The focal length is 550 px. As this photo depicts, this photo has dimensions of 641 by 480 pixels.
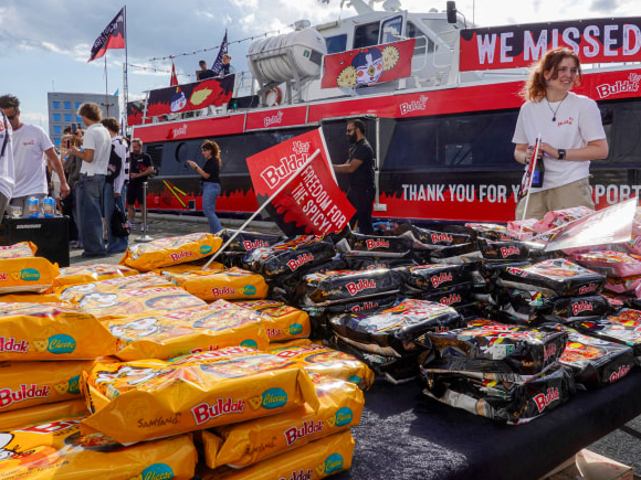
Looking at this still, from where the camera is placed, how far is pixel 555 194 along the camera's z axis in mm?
3302

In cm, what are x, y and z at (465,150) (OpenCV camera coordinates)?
(206, -127, 767)

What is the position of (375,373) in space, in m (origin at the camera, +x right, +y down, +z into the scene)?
(0.15, 0.37, 1.51)

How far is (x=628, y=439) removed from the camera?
2.77 m

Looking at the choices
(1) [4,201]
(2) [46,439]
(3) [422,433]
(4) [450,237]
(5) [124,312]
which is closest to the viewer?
(2) [46,439]

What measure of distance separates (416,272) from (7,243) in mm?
3906

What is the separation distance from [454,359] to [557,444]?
292 millimetres

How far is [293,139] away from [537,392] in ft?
5.39

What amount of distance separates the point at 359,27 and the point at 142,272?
34.9 feet

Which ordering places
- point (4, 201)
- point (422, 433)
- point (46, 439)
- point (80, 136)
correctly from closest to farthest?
point (46, 439) → point (422, 433) → point (4, 201) → point (80, 136)

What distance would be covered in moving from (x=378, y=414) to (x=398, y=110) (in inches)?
299

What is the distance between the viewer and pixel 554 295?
175cm

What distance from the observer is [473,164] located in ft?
24.8

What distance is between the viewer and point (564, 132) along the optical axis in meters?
3.18

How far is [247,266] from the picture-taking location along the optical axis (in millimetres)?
2068

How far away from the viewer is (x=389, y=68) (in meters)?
8.75

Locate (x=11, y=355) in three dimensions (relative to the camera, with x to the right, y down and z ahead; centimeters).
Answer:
(-63, 24, 114)

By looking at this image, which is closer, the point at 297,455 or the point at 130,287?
the point at 297,455

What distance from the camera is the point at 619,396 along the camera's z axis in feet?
4.64

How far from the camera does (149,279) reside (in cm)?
191

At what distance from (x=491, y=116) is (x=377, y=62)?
248 cm

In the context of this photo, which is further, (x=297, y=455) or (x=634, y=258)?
(x=634, y=258)

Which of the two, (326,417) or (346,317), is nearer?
(326,417)
